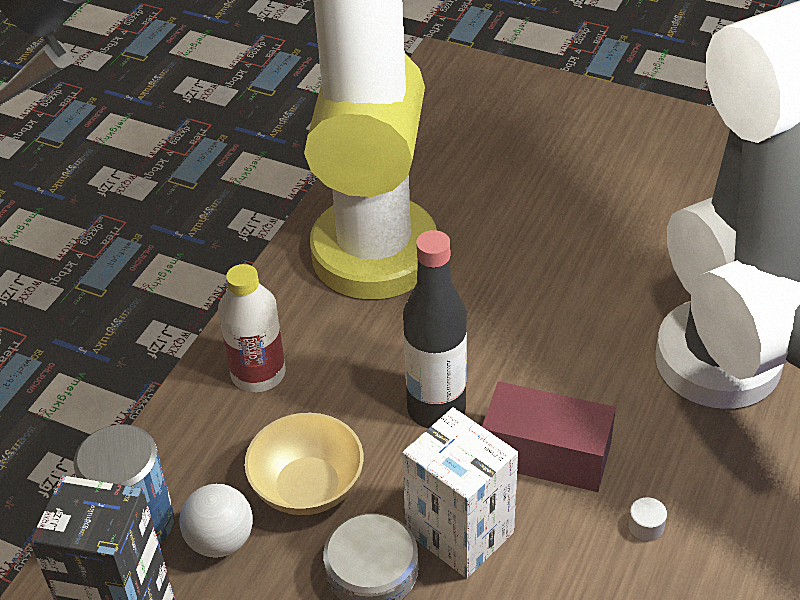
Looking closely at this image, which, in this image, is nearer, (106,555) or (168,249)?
(106,555)

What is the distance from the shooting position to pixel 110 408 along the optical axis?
7.930 ft

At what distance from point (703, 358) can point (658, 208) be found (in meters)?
0.27

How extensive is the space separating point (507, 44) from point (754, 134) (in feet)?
6.91

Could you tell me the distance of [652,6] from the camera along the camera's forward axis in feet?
10.60

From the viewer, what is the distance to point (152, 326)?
2.55 metres

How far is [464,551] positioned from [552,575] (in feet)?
0.30

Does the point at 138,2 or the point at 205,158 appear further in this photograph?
the point at 138,2

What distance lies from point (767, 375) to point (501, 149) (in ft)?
1.53

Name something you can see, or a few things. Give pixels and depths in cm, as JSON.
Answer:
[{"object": "box", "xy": [460, 491], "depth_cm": 113.2}, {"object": "can", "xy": [371, 558], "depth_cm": 119.5}]

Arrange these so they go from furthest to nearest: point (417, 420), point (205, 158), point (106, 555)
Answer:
point (205, 158) → point (417, 420) → point (106, 555)

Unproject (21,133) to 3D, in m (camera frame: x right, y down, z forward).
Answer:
(-0.842, -0.370, 2.972)

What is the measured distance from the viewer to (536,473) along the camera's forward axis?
4.223 feet

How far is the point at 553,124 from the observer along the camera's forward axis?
65.45 inches

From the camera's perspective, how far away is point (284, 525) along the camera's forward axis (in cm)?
126.4

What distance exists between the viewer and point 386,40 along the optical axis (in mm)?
1260

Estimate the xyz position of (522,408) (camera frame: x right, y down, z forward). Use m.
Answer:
(0.117, 0.104, 1.279)

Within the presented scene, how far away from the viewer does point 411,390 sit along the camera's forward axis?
131.3 centimetres
